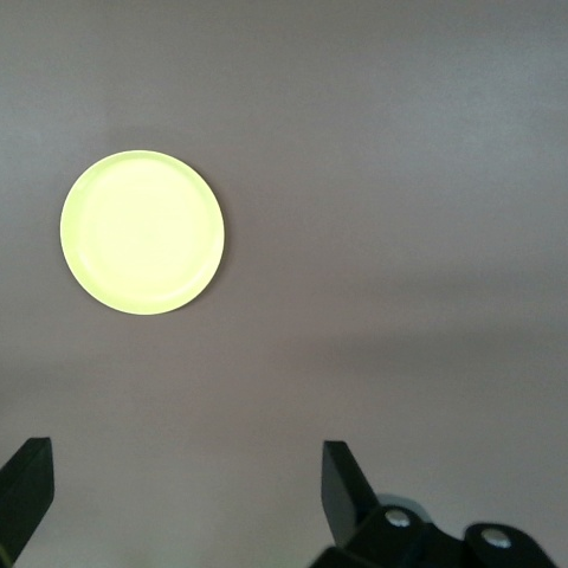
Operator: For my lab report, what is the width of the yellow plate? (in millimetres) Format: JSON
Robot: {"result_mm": 186}
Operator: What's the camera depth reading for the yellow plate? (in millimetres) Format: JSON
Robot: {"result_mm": 525}
